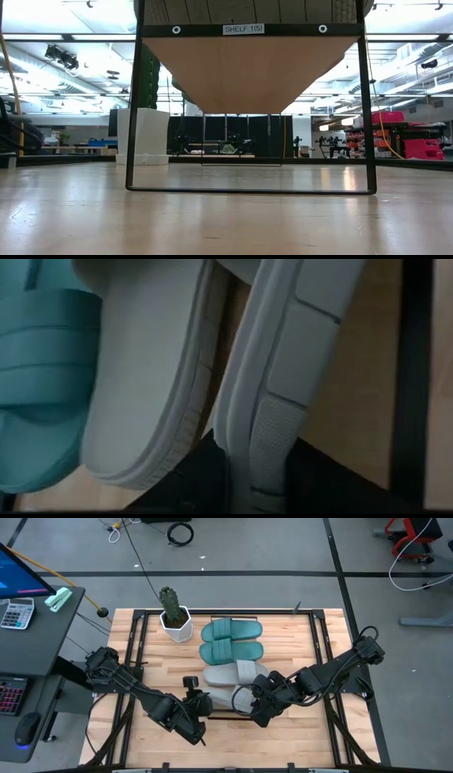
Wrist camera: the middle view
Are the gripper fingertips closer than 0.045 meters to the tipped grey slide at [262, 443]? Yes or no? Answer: Yes.
